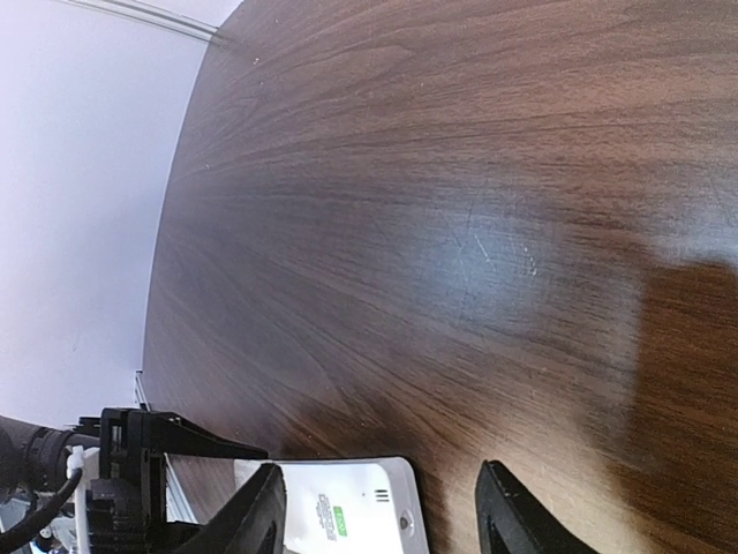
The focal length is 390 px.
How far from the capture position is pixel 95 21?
0.51m

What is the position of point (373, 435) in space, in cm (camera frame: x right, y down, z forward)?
(-0.1, 7.4, 17.1)

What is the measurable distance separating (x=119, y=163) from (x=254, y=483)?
73.9 centimetres

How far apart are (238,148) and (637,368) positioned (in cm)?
36.5

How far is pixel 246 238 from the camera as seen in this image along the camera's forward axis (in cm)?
30.4

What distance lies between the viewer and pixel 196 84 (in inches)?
23.82

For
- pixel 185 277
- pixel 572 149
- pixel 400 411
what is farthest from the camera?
pixel 185 277

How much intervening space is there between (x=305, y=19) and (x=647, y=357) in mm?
350

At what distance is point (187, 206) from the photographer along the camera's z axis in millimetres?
481

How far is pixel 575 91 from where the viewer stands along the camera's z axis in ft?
0.38

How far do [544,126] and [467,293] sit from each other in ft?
0.23

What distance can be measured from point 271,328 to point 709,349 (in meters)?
0.24

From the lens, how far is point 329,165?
22.5 centimetres

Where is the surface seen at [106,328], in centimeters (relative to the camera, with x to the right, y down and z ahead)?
(-52.5, 10.5, 63.8)

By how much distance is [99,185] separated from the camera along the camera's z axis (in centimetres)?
59.0

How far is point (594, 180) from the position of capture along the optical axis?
0.11 m

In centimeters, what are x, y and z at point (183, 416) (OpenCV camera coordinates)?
(-22.4, 16.5, 40.1)

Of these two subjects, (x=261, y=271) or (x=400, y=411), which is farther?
(x=261, y=271)

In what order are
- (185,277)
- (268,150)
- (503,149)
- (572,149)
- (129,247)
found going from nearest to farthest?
(572,149) < (503,149) < (268,150) < (185,277) < (129,247)

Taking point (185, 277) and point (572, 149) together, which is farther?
point (185, 277)

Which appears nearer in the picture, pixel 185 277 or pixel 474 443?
pixel 474 443

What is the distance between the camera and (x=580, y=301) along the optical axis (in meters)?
0.11

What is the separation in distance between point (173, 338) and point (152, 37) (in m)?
0.60
